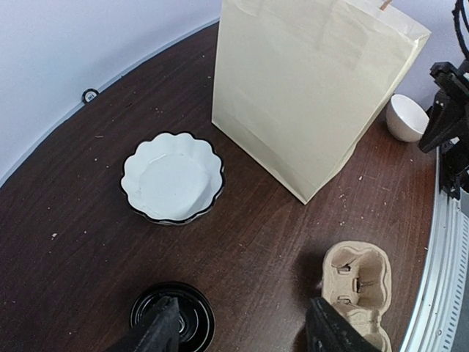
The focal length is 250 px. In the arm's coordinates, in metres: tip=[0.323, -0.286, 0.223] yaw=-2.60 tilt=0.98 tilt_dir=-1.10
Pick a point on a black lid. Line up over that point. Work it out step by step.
Black lid: at (196, 313)
Going straight down, the gripper lands at: (225, 316)
Error right in the image ~ -0.033 m
Error up in the image ~ 0.001 m
Image right, in the arm's axes = (cos(yaw), sin(yaw)) = (cos(-2.60), sin(-2.60)) = (-0.857, -0.516)
Image up, in the arm's axes = (-sin(yaw), cos(yaw)) = (0.516, -0.857)
Move = error right * image right + error up * image up = -0.033 * (-0.857, -0.516) + 0.001 * (0.516, -0.857) = (0.029, 0.016) m
New position = tip + move = (0.323, -0.286) + (0.029, 0.016) = (0.352, -0.270) m
Distance to move = sqrt(0.029**2 + 0.016**2) = 0.033 m
Lined up before moving (within 0.02 m)? 0.033 >= 0.02, so no
